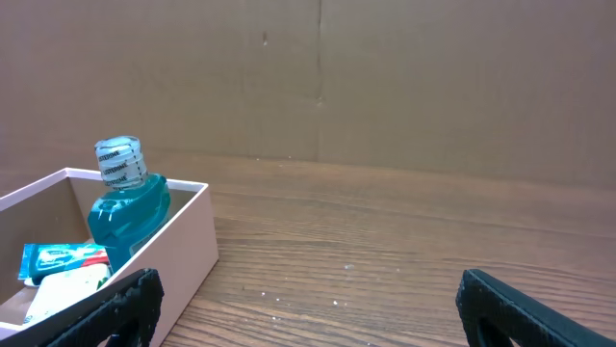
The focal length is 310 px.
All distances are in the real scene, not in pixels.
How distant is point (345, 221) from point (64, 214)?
354 millimetres

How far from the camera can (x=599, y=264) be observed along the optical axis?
0.370 m

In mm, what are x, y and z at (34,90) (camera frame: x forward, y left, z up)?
(702, 615, 186)

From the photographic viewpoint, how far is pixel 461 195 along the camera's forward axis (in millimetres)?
520

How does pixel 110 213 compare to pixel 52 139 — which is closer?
pixel 110 213

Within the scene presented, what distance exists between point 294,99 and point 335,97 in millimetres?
79

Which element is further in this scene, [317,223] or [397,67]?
[397,67]

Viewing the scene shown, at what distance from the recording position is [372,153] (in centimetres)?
60.7

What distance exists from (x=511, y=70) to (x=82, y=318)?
0.607 m

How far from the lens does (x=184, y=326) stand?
29.5cm

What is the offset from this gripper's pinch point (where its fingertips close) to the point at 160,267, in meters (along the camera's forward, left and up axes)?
(0.164, 0.121, -0.044)

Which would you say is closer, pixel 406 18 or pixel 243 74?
pixel 406 18

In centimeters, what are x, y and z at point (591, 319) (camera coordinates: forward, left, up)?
(30.2, -27.9, -14.3)

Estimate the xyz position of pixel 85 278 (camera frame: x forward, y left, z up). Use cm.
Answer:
(31.0, 22.0, -10.6)

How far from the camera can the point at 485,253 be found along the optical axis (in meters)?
0.388

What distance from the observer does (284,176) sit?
1.906 ft

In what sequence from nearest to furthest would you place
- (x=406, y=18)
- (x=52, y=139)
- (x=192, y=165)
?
(x=406, y=18) < (x=192, y=165) < (x=52, y=139)

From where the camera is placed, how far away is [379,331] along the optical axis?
0.291 meters

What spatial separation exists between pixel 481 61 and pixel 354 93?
0.687ft

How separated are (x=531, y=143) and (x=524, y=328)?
591 millimetres

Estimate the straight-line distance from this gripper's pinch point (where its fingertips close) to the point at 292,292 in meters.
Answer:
0.256

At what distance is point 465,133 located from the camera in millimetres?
555

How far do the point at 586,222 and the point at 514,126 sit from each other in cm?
17.9

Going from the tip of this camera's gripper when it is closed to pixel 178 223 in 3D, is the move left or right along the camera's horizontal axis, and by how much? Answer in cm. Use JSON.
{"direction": "left", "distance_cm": 11.4}

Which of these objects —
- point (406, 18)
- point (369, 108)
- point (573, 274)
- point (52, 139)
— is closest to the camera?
point (573, 274)

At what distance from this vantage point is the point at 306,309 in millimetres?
312

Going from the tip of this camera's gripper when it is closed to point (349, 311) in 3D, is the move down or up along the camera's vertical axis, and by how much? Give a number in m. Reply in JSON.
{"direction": "down", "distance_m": 0.104}
